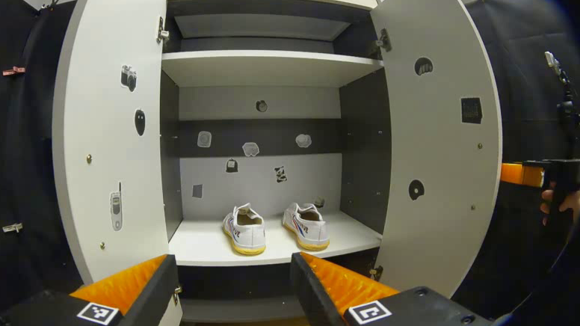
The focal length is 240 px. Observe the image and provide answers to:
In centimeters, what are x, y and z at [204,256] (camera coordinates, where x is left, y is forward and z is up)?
(15.7, 41.8, -21.3)

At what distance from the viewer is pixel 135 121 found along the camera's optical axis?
0.845 ft

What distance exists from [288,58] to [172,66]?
0.247 metres

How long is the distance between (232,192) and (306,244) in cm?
30.9

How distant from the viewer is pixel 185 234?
20.40 inches

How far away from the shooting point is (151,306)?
8.3 cm

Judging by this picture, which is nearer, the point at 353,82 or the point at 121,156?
the point at 121,156

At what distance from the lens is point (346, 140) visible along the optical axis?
0.698 meters

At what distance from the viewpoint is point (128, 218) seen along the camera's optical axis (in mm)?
232

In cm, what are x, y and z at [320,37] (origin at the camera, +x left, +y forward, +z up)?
(-11.5, 63.9, 42.9)

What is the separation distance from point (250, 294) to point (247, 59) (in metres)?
0.630

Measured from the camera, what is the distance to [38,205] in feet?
1.634

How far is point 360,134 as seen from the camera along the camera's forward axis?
0.616m

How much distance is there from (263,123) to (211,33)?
13.40 inches

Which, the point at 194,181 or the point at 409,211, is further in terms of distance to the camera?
the point at 194,181

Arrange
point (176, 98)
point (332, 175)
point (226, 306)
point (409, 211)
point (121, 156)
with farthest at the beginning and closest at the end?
point (332, 175)
point (176, 98)
point (226, 306)
point (409, 211)
point (121, 156)

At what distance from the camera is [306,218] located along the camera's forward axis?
0.544 m

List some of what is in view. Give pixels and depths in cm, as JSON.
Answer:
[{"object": "open shoe cabinet", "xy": [271, 69], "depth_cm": 50.4}]
